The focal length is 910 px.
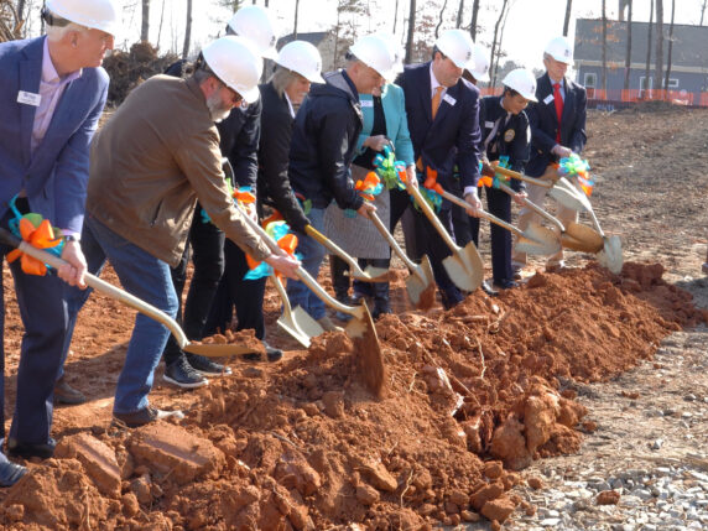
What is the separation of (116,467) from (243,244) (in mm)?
1203

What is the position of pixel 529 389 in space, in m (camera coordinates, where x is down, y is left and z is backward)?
(0.66, -0.94, -4.87)

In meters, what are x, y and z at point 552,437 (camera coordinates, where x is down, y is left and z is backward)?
(0.84, -0.97, -4.45)

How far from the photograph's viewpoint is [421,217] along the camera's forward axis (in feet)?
22.3

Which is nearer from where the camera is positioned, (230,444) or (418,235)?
(230,444)

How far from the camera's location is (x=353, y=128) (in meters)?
5.64

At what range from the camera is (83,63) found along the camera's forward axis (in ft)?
10.8

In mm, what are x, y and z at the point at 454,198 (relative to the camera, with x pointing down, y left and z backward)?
(-484, -731, -6600)

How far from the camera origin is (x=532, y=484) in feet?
13.0

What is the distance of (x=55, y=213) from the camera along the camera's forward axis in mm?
3501

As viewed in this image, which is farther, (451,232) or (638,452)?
(451,232)

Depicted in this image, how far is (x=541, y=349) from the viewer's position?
565cm

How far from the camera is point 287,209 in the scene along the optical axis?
5.31m

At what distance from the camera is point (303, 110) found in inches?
224

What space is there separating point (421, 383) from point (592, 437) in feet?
3.01

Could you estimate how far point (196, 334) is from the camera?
5.17m

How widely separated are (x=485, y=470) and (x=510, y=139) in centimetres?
411

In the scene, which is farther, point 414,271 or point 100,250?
point 414,271

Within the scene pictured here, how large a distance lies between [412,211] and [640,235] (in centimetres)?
495

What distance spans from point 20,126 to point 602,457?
9.63 ft

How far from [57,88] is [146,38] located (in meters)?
20.2

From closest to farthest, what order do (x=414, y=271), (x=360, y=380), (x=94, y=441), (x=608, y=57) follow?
(x=94, y=441) < (x=360, y=380) < (x=414, y=271) < (x=608, y=57)

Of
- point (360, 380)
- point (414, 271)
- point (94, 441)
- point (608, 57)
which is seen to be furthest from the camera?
point (608, 57)
